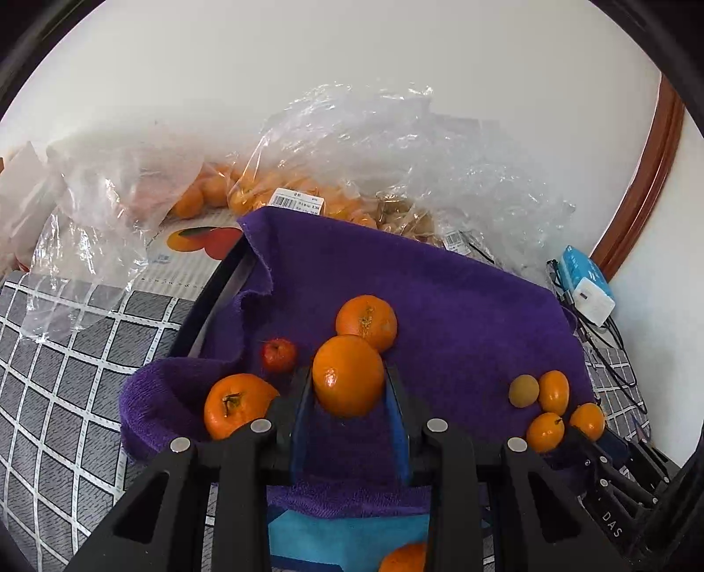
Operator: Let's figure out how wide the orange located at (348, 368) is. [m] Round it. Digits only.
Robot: 0.03
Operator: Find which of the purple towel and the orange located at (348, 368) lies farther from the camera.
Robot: purple towel
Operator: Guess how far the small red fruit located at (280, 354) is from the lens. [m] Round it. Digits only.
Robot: 0.15
